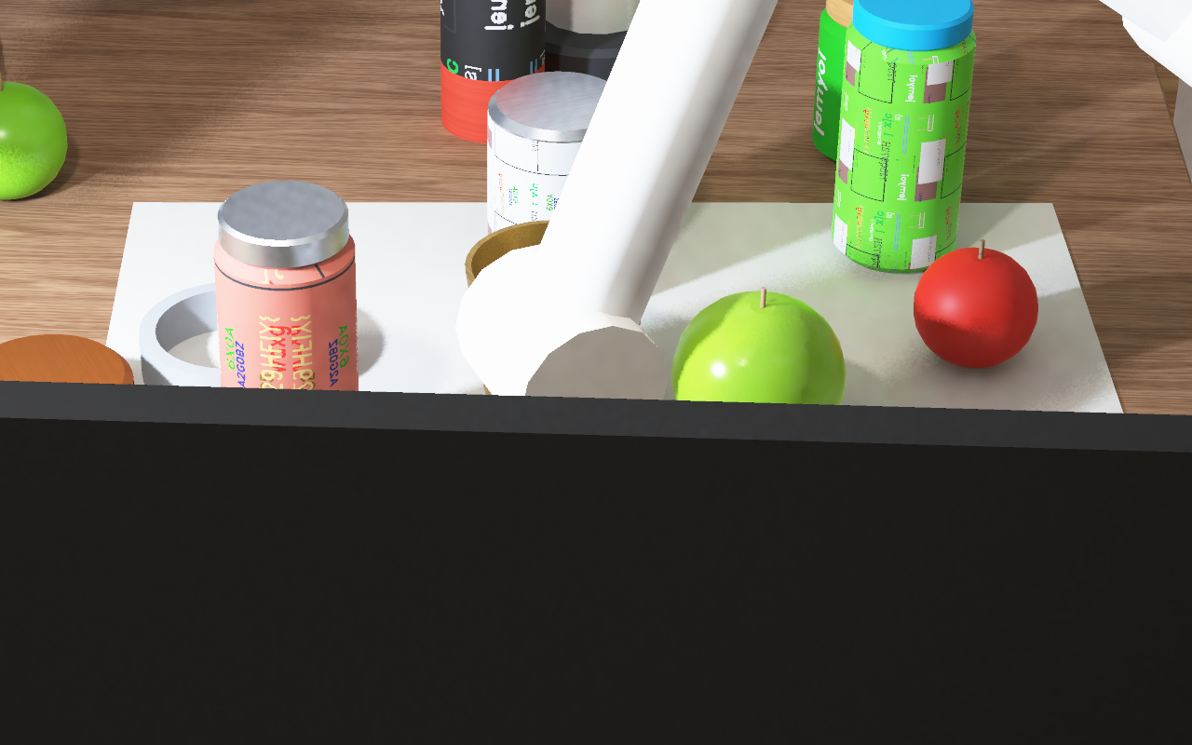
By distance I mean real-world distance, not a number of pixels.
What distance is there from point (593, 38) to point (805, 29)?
16.4 cm

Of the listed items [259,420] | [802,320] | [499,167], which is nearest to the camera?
[259,420]

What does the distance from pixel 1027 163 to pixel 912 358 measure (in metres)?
0.231

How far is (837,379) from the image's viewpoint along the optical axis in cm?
141.6

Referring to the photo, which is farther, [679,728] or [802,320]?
[802,320]

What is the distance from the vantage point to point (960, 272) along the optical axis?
1.490 meters

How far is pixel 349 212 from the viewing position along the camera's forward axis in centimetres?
164.1

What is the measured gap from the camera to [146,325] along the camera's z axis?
1.491 m

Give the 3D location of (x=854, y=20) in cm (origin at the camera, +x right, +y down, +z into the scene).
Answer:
(13.4, -18.2, 154.3)

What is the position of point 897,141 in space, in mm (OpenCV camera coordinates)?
(157, -120, 1549)

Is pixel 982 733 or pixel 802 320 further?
pixel 802 320

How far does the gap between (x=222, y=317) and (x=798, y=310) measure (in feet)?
0.903

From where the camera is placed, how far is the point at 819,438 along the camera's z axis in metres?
0.875

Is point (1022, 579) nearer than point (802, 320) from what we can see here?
Yes

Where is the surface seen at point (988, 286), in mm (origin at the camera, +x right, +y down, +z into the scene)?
(195, -43, 1484)

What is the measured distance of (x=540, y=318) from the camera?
3.959 feet

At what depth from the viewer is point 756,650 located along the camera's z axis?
3.002 feet

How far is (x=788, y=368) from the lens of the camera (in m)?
1.396

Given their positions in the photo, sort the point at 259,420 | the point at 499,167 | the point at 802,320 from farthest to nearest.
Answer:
the point at 499,167 → the point at 802,320 → the point at 259,420

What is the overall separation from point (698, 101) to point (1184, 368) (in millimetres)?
452

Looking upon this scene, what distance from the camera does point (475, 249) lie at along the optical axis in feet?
4.648

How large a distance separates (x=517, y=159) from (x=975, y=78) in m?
0.404

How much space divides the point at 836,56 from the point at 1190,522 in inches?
31.78
